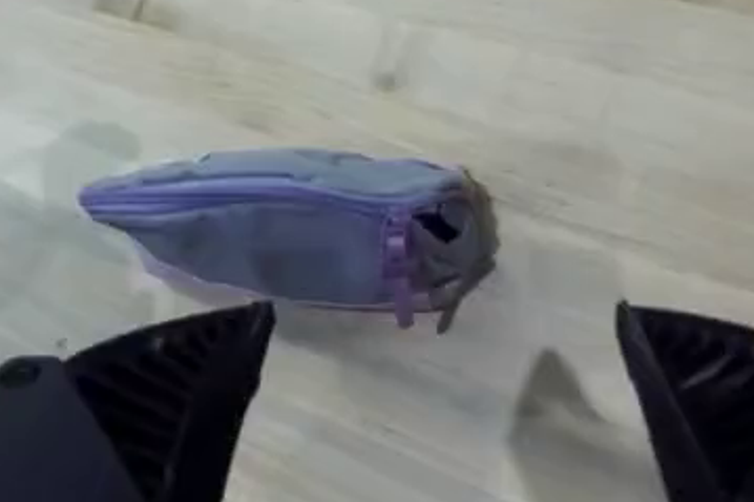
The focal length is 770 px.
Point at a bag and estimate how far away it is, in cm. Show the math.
Location: (313, 227)
Edge pixels: (119, 176), (489, 261)
Apparent size = √((489 − 119)² + (261 − 176)²) = 380 px
Physical size ≈ 20.3 cm
Distance = focal length × physical size / apparent size = 770 × 20.3 / 380 = 41.1 cm
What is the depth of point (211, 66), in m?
0.506
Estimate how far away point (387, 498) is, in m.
0.425
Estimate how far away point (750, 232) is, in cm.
38.4
